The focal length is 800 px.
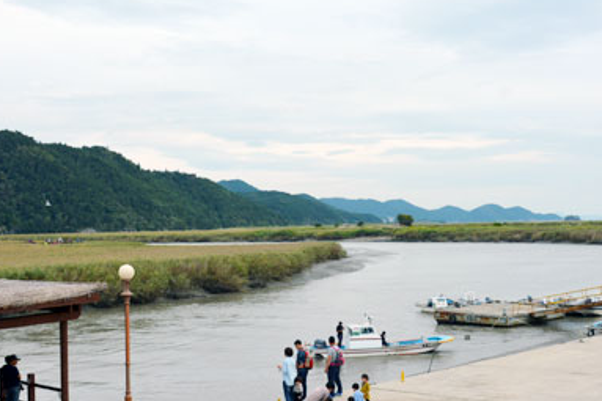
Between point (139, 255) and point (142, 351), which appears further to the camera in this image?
point (139, 255)

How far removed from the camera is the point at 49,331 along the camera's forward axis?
47281 millimetres

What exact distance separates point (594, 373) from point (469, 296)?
32.0 meters

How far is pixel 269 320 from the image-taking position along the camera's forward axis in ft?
165

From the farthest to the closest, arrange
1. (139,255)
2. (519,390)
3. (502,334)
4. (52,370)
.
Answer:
1. (139,255)
2. (502,334)
3. (52,370)
4. (519,390)

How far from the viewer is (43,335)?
45.1 meters

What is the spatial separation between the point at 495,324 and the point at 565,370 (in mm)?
24069

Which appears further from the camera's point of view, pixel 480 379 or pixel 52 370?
pixel 52 370

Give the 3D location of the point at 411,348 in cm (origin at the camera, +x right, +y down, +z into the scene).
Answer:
(548, 738, 3965)

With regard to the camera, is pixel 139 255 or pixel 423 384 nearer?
pixel 423 384

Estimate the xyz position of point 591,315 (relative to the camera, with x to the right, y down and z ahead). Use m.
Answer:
(20.26, 8.02, 55.73)

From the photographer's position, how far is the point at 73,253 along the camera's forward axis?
77.2 metres

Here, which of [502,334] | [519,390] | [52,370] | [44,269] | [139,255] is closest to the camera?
[519,390]

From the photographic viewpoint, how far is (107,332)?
1755 inches

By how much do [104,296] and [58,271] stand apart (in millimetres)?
3995

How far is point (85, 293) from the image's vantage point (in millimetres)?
16902

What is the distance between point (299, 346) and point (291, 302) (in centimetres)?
3976

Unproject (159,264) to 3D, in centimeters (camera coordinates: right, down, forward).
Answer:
(-1159, 529, 6495)

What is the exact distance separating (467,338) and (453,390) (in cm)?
2072

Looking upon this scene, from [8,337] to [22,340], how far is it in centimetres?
186

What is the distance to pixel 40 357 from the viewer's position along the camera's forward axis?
37090mm

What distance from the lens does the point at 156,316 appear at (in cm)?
5143

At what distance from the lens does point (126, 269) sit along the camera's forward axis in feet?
56.0
